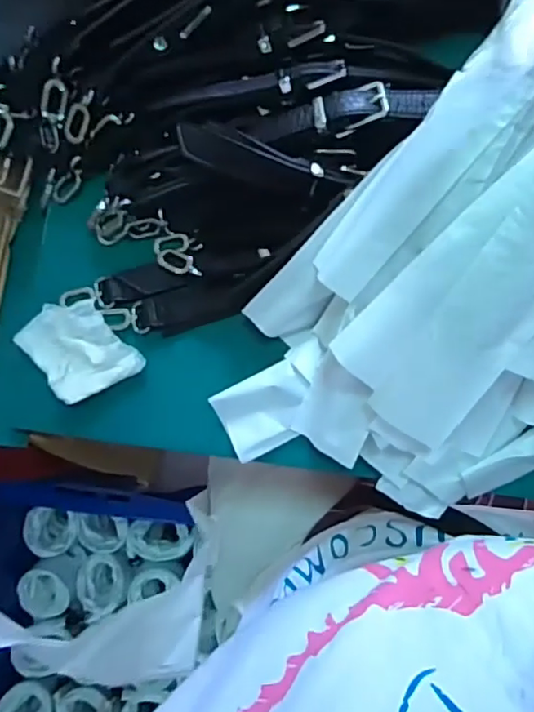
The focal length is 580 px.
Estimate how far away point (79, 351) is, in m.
0.45
